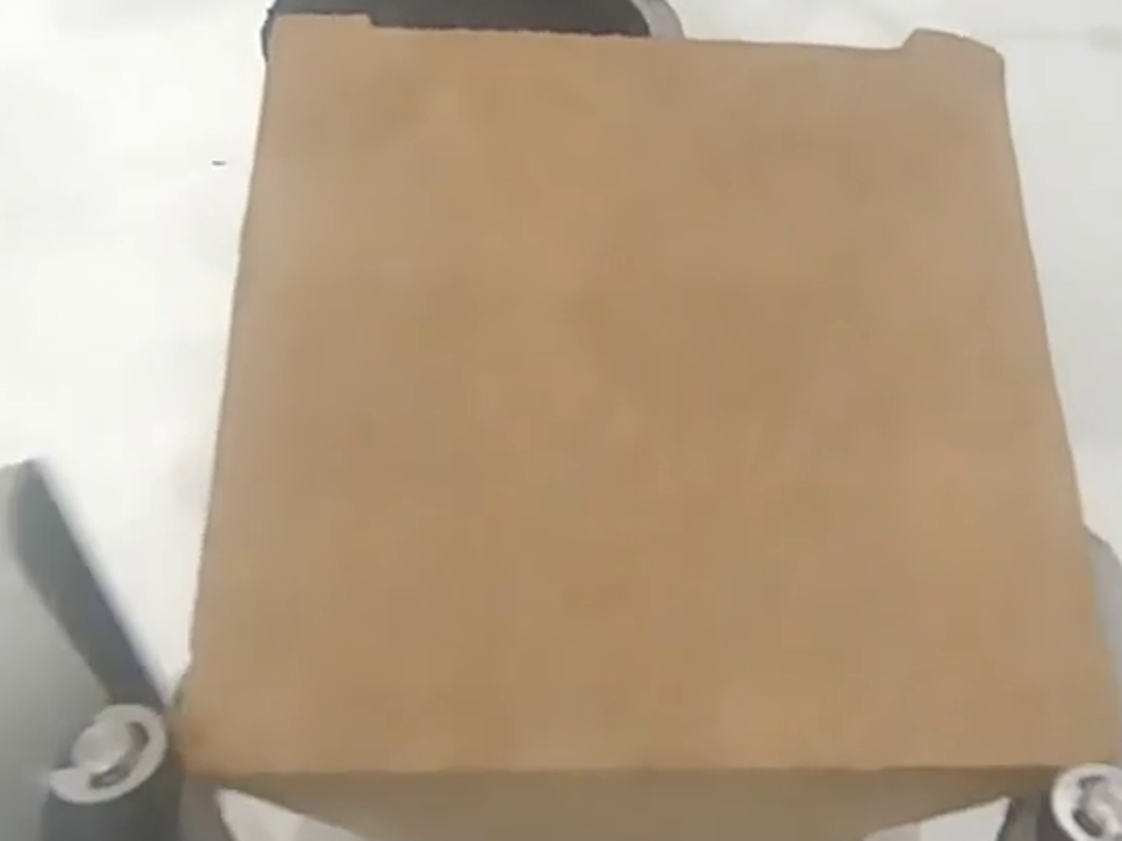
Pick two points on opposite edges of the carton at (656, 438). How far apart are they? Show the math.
True size ≈ 8.0 cm
Edge pixels: (221, 426), (1068, 450)
Apparent size = sqrt((1068 - 221)^2 + (450 - 426)^2) = 847 px
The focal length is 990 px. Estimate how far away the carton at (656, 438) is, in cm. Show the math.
Distance = focal length * true size / apparent size = 990 * 8.0 / 847 = 9.4 cm
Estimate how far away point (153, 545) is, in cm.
17.3
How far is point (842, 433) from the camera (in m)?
0.092
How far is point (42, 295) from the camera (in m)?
0.192
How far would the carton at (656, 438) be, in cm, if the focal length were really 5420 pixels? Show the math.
Distance = focal length * true size / apparent size = 5420 * 8.0 / 847 = 51.2 cm
